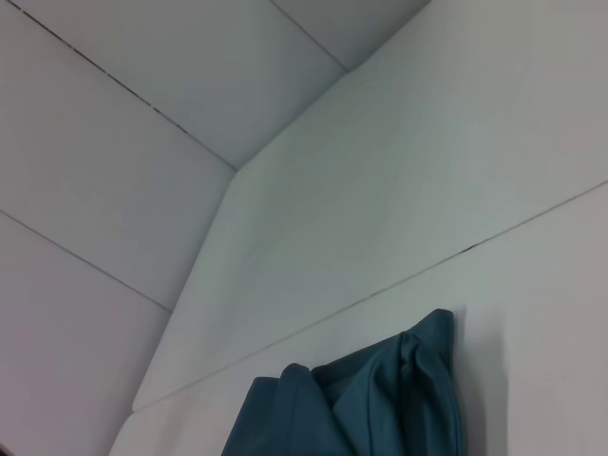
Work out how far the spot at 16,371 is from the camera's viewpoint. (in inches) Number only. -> 35.1
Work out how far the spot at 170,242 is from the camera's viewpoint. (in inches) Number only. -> 45.1
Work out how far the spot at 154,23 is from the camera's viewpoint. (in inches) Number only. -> 41.2
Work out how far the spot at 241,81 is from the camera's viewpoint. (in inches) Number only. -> 43.8
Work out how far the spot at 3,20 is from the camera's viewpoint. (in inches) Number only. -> 41.2
